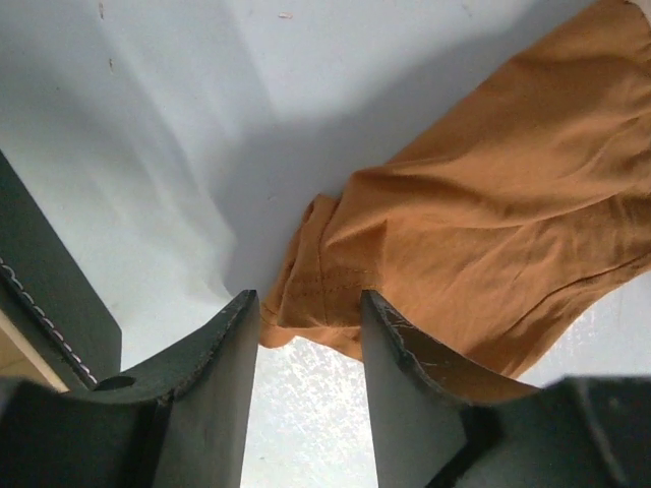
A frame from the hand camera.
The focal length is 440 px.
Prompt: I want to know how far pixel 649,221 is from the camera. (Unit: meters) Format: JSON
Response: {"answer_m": 0.243}

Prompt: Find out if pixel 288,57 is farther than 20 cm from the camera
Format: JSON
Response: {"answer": false}

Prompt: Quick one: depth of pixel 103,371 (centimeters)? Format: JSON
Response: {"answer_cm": 14.0}

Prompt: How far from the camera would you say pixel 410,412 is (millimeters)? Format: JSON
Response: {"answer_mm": 70}

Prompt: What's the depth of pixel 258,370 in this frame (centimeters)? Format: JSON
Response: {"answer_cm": 21.2}

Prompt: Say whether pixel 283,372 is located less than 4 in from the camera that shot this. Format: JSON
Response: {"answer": false}

